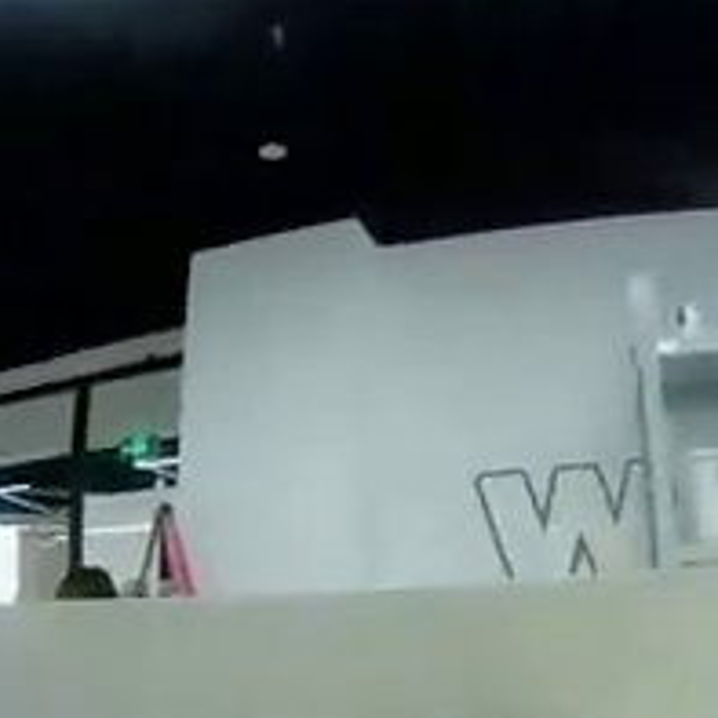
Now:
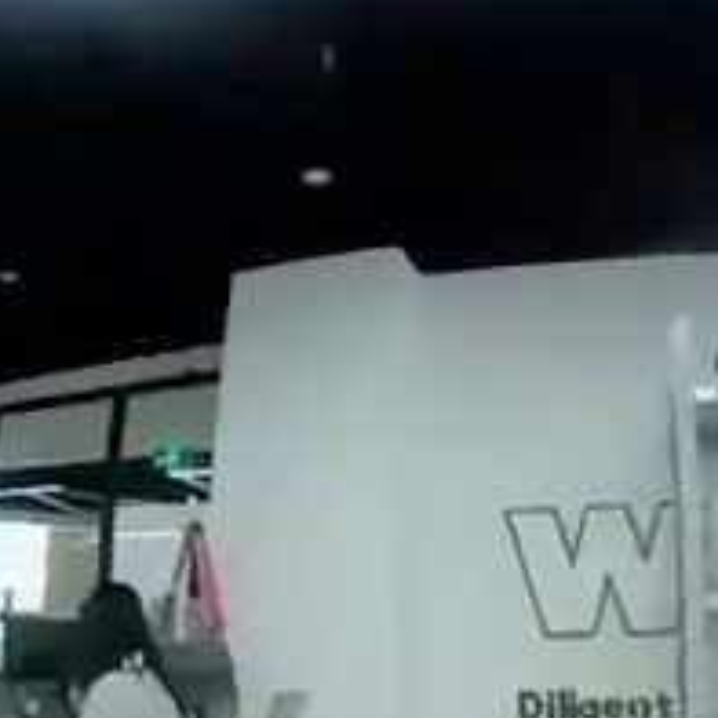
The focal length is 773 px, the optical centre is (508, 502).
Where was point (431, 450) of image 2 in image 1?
[398, 419]
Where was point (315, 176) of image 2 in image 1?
[271, 152]
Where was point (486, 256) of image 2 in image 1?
[445, 225]
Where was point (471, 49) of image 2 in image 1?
[425, 16]
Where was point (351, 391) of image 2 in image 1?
[316, 364]
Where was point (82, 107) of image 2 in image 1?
[37, 93]
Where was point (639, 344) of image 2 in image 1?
[603, 305]
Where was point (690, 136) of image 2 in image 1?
[646, 96]
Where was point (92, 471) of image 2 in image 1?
[58, 467]
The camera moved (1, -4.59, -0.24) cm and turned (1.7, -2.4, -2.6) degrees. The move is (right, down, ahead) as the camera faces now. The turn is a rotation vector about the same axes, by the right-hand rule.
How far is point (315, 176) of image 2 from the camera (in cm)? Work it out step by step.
Same point in image 1: (271, 152)
Lens distortion: too large to triangulate
Estimated depth ~ 251.0 cm
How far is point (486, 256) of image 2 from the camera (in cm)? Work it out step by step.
Same point in image 1: (445, 225)
Lens distortion: too large to triangulate
Estimated depth ~ 297.8 cm
